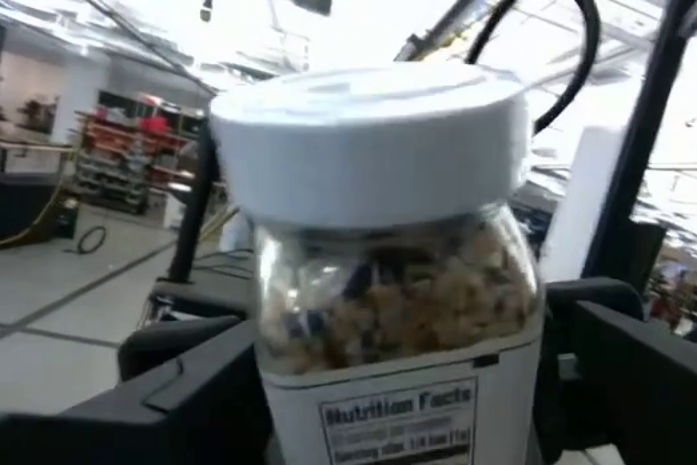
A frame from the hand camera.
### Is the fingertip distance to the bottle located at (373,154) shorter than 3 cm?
No

